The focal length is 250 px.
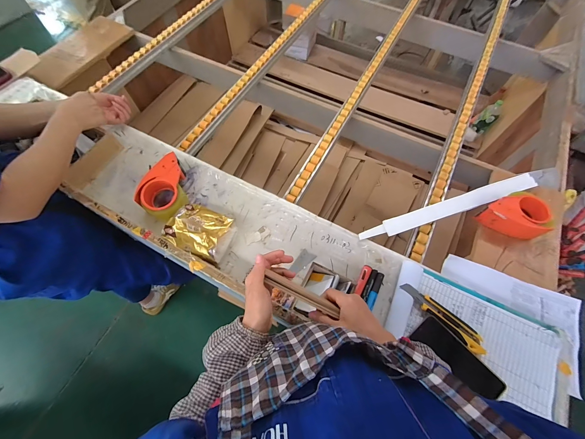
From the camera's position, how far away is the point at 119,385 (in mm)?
1226

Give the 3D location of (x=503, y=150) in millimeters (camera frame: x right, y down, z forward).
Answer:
(1046, -342, 1254)

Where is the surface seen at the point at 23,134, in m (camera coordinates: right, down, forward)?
(-0.697, -0.220, 0.655)

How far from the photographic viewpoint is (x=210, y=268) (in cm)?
50.5

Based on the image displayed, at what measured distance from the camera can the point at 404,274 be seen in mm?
553

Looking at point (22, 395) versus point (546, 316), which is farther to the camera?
point (22, 395)

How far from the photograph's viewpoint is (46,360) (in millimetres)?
1304

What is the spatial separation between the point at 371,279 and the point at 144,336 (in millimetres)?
1328

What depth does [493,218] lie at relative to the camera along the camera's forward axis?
0.64m

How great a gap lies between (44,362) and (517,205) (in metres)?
2.09

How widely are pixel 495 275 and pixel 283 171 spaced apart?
3.392ft

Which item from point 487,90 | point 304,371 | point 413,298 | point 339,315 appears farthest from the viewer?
point 487,90

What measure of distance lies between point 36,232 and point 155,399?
3.476 feet

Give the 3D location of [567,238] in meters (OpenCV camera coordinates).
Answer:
(0.711, 0.049, 0.655)

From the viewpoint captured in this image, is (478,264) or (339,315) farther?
(478,264)

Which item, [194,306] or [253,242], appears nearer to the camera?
[253,242]

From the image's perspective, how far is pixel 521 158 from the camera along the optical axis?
968mm

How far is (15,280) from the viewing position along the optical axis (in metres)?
0.54

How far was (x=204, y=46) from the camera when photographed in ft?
5.30

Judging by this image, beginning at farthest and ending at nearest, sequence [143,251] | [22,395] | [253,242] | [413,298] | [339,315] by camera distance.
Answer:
[22,395] > [143,251] > [253,242] > [413,298] > [339,315]

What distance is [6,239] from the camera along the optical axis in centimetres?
51.6

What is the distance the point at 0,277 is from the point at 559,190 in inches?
53.56

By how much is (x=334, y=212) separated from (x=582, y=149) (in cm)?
159.8
